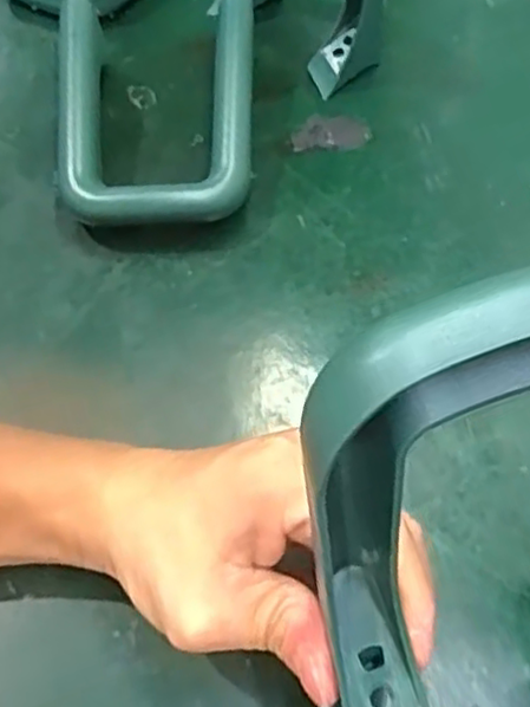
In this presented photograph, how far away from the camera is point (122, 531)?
27.6cm

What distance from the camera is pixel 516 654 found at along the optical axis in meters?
0.324

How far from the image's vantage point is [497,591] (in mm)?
334

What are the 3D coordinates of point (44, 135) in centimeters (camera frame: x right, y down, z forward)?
(-14.2, -14.2, 45.7)

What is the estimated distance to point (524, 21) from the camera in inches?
20.51

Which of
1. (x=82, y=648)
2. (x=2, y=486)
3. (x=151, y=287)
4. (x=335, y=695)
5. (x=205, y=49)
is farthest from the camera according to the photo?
(x=205, y=49)

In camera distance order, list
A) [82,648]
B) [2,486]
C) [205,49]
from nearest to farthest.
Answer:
[2,486] → [82,648] → [205,49]

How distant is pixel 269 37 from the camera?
51.4cm

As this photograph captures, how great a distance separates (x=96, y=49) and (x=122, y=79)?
0.087 ft

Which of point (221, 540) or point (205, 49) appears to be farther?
point (205, 49)

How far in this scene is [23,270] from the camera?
0.412 m

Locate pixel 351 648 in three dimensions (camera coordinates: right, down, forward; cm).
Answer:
(2.8, 8.9, 26.1)

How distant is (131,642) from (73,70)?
0.308m

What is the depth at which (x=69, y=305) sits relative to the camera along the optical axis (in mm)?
401

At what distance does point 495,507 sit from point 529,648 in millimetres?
54

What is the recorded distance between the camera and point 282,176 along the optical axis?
43.6 cm

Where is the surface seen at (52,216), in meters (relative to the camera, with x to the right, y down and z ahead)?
(-0.123, -0.082, 0.423)

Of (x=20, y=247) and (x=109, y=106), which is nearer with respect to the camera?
(x=20, y=247)

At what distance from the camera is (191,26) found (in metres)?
0.509

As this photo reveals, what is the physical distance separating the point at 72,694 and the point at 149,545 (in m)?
0.084

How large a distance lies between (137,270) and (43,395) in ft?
0.268

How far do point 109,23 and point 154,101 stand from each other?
9.2cm
